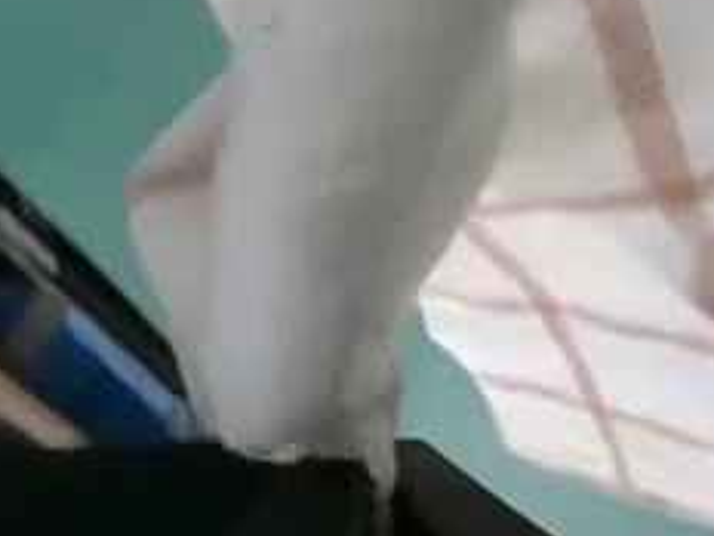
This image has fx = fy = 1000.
Is the spot at column 192, row 531 farther from the camera than the spot at column 266, row 519? Format: JSON
Answer:
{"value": true}
In this picture, how far from the camera is the spot at column 103, row 522? Answer in meters. Roughly is fine. Format: JSON
Answer:
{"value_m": 0.12}
distance from camera to the spot at column 284, row 251? Answer in meters. Roughly is fine. Format: JSON
Answer:
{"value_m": 0.10}
